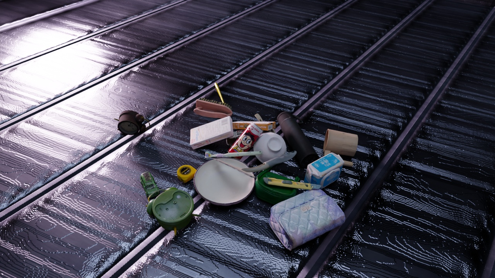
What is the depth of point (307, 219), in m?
0.980
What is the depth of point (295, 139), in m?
1.238
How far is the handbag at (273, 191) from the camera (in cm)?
110.6
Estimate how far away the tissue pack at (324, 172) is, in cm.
113.7
